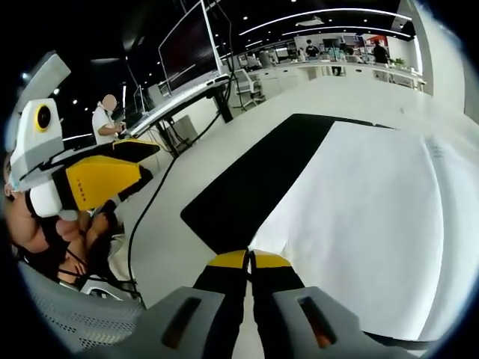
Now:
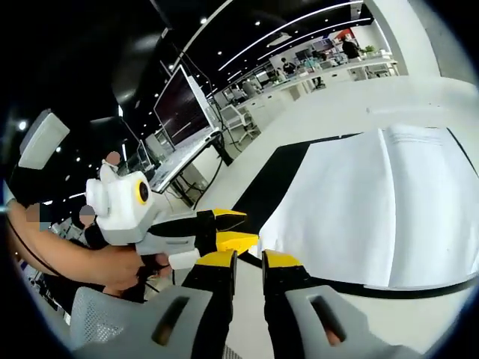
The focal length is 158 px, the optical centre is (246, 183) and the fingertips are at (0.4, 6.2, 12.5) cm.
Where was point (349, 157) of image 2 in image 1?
[387, 152]
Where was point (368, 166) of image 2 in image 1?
[413, 172]
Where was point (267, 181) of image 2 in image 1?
[276, 148]
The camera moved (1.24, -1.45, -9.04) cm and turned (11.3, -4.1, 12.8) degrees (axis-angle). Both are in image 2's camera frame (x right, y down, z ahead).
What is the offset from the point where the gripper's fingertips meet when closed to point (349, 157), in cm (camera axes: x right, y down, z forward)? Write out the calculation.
Same point in image 1: (387, 152)
Lens distortion: too large to triangulate
Estimated depth ≈ 23.8 cm
Right of the camera ≈ 18.6 cm
Down from the camera ≈ -4.6 cm
Offset = (right, down, depth) - fingertips = (18.6, -4.6, 23.8) - (0.4, 6.2, 12.5) = (18.2, -10.8, 11.3) cm
Would the fingertips close on that exact spot? no
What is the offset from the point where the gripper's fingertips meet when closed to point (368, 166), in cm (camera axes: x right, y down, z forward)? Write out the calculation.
Same point in image 1: (413, 172)
Lens distortion: too large to triangulate
Estimated depth ≈ 19.1 cm
Right of the camera ≈ 19.0 cm
Down from the camera ≈ -2.5 cm
Offset = (right, down, depth) - fingertips = (19.0, -2.5, 19.1) - (0.4, 6.2, 12.5) = (18.6, -8.7, 6.6) cm
Would the fingertips close on that exact spot? no
